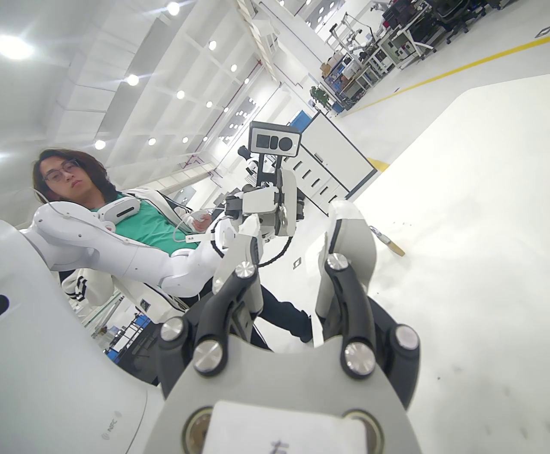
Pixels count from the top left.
Camera-to-spot at (340, 62) range, in metres? Round it. Digits only.
Answer: 5.0
What depth would a depth sensor at the camera report for the spot at (308, 101), in metres? Round it. Digits only.
Answer: 5.6
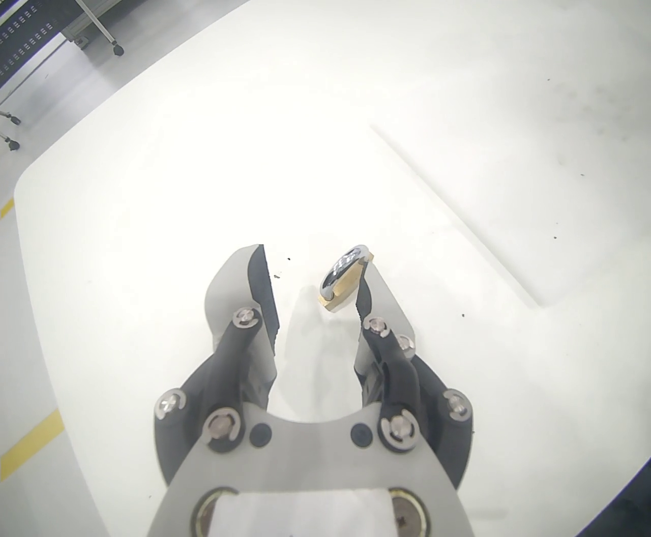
Camera-to-spot at (128, 472) range, in metres? Round it. Digits only.
Answer: 0.2
